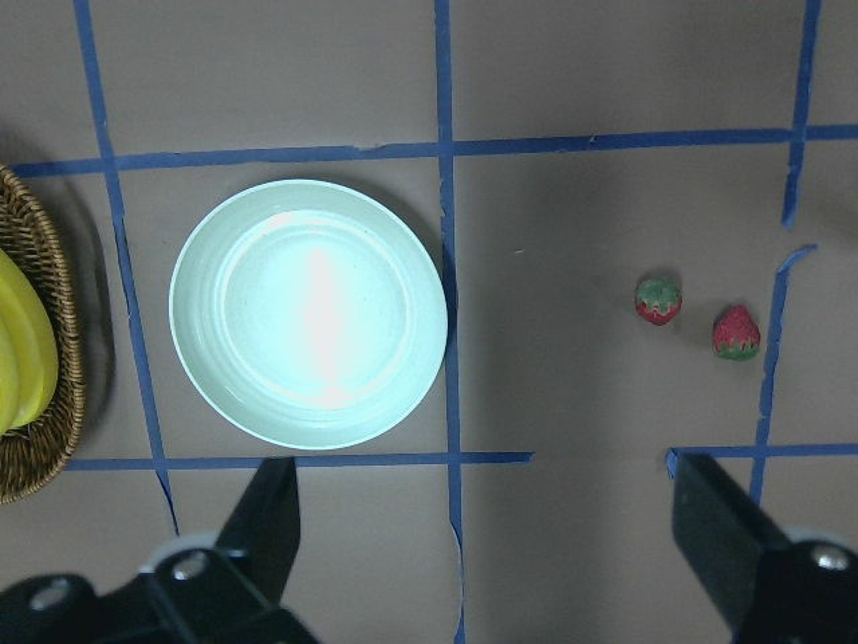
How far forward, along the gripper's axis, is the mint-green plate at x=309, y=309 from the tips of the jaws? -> I'd say 30.4 centimetres.
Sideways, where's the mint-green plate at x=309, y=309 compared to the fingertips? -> For the mint-green plate at x=309, y=309: 11.5 centimetres left.
